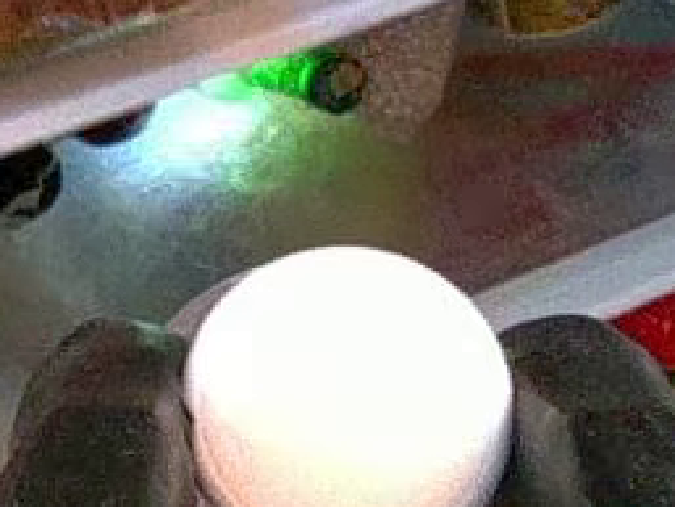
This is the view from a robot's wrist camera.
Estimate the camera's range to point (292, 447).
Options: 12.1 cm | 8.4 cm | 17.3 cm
8.4 cm
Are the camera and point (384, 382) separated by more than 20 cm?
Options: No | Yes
No
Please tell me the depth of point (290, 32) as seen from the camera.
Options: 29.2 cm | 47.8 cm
29.2 cm
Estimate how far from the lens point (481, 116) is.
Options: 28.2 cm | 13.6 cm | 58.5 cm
58.5 cm
